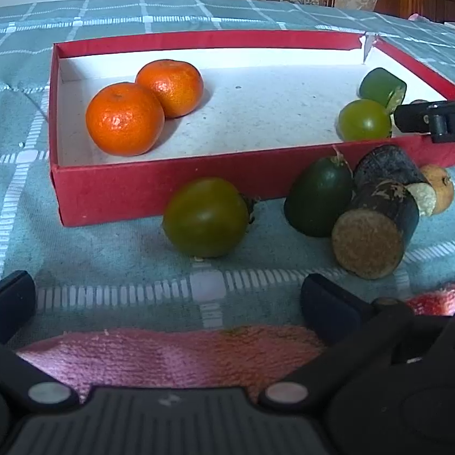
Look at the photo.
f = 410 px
Q1. To reach the green tomato-like fruit at (205, 217), which vertical direction in the picture must the green round fruit at (364, 119) travel?
A1. down

Q2. Is the pink towel at (180, 357) sitting left or right of the dark green fruit at (321, 194) in the photo?
A2. left

Q3. which direction in depth does the pink towel at (180, 357) travel to get to the red box at (126, 194): farther from the camera or closer to it?
A3. farther

Q4. Judging by the photo, is the green tomato-like fruit at (205, 217) more to the left or more to the right than the red box at (126, 194)?
A4. right

Q5. With the pink towel at (180, 357) as the goal, is the required motion of the green round fruit at (364, 119) to the left or to the right in the image?
A5. left

Q6. I'm curious, is the green tomato-like fruit at (205, 217) narrower than 1 centimetre? Yes or no?
A6. no

Q7. If a person carried the pink towel at (180, 357) to the dark green fruit at (321, 194), would they be moving it farther from the camera or closer to the camera?
A7. farther

